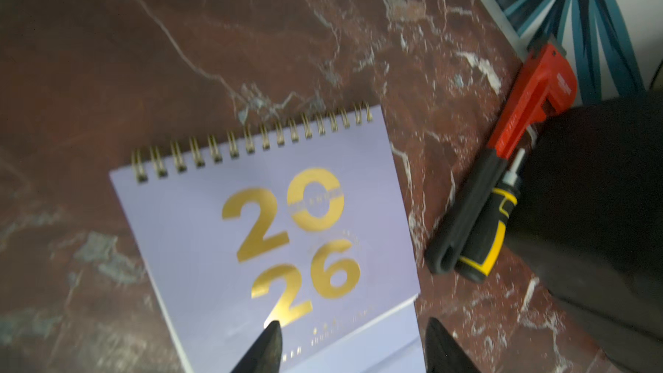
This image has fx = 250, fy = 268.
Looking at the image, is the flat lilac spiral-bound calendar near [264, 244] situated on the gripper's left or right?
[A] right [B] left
B
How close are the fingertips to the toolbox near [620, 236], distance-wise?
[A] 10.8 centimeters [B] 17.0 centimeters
B
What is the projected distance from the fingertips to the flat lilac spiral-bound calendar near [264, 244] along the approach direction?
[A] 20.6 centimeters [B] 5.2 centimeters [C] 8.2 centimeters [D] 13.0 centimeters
B
